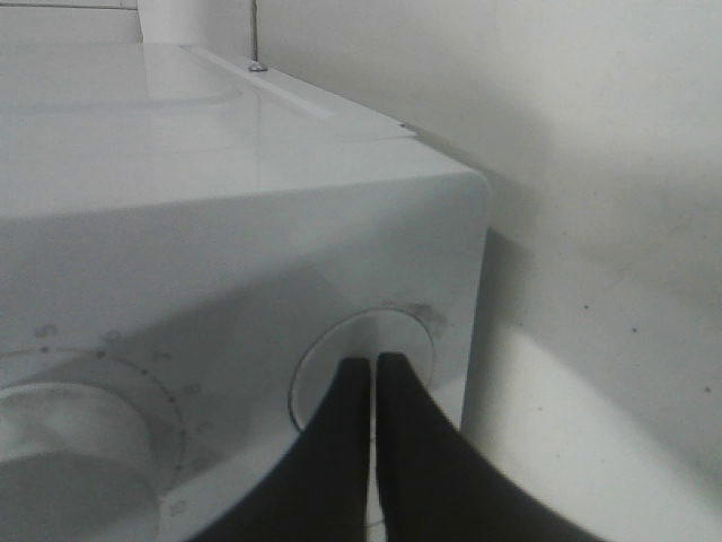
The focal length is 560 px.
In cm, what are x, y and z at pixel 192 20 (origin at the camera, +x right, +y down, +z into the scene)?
(-13.5, -18.3, 45.4)

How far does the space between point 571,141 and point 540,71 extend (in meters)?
0.018

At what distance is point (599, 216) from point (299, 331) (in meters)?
0.065

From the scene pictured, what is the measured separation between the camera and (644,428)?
0.111 meters

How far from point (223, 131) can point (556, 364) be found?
0.097 meters

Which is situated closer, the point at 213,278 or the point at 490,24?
the point at 213,278

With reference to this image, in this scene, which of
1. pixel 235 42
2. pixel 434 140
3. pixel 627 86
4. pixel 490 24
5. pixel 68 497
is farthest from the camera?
pixel 235 42

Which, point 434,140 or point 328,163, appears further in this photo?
point 434,140

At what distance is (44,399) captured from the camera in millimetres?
89

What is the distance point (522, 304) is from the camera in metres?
0.139

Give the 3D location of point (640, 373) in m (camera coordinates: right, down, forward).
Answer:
(0.054, 0.024, 0.111)

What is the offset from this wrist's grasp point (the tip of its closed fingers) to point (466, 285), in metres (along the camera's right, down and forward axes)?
(0.023, -0.024, 0.004)

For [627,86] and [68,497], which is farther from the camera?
[627,86]

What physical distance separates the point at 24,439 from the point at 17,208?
0.034 metres

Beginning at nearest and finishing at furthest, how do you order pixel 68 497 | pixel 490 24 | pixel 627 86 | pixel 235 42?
pixel 68 497
pixel 627 86
pixel 490 24
pixel 235 42

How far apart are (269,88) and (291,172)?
10.8 cm

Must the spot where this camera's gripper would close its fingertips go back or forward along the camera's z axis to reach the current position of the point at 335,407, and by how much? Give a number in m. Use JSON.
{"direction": "back", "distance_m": 0.029}

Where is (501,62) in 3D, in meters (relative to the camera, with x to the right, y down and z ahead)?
(0.034, -0.046, 0.138)

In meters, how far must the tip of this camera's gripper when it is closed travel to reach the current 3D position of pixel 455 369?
0.025

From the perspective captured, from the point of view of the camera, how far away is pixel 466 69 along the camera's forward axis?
150 millimetres

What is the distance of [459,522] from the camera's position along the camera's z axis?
63 mm

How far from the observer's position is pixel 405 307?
11.9 cm

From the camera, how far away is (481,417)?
0.523 feet

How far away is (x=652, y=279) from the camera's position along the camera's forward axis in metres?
0.106

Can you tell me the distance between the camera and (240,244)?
9.8 cm

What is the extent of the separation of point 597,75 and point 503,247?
47 mm

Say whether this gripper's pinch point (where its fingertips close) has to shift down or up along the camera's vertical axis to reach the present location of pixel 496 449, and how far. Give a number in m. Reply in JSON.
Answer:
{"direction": "down", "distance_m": 0.023}
